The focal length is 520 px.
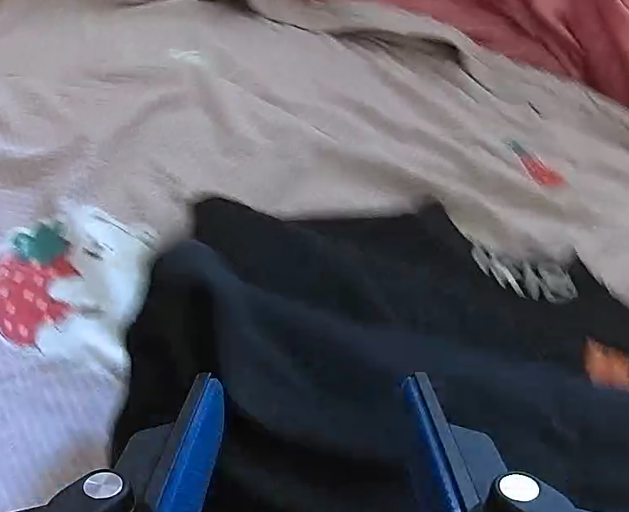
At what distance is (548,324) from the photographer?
0.993 ft

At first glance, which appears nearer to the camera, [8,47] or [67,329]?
[67,329]

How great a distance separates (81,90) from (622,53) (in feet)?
2.022

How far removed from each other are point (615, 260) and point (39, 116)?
0.459 m

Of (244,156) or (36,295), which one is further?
(244,156)

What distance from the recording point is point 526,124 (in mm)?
496

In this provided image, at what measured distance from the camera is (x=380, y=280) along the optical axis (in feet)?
0.825

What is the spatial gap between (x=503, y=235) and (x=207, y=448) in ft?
1.015

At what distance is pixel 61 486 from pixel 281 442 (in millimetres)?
89

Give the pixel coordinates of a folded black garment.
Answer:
(395,485)

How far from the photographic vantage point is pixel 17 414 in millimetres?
178

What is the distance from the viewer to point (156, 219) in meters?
0.269

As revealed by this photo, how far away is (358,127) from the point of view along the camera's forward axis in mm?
373

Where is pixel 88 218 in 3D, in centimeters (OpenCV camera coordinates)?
(-11.6, -2.0, 24.9)

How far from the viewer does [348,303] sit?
235mm

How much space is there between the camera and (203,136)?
12.57 inches

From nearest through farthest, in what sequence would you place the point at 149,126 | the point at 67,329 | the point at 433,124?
1. the point at 67,329
2. the point at 149,126
3. the point at 433,124

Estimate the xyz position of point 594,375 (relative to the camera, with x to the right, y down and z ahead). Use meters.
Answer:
(0.171, 0.072, 0.277)
